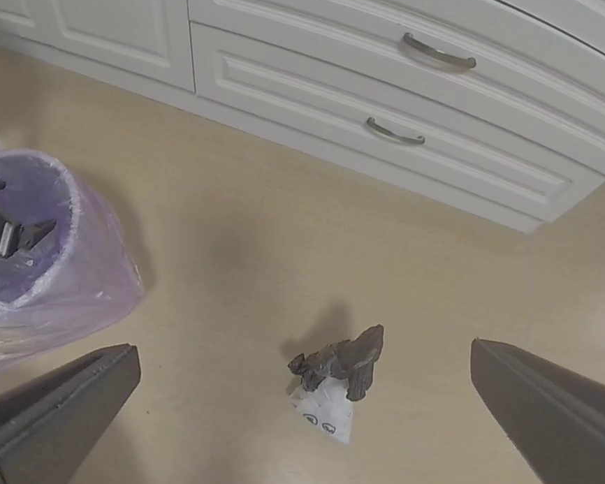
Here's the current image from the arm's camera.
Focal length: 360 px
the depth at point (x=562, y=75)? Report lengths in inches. 15.9 inches.
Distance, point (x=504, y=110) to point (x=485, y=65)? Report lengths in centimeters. 8.8 centimeters.
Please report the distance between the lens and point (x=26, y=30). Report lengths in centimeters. 64.3 centimeters.
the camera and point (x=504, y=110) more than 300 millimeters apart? Yep.
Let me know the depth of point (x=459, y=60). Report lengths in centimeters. 43.1 centimeters.
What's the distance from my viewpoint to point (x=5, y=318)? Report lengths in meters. 0.321 meters.
